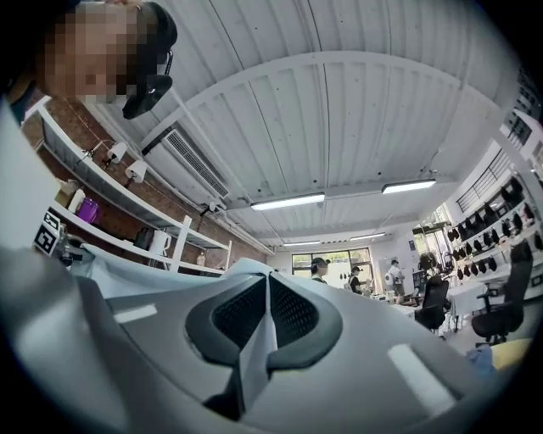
Q: For this image, determine the depth of the point at column 335, row 146. Report lengths in meters.
A: Around 1.51 meters.
Q: For this image, determine the depth of the point at column 163, row 195. Report lengths in meters.
A: Around 1.70 meters.
Q: For this image, determine the depth of the point at column 309, row 123. Report lengths in meters.
A: Around 1.28 meters.
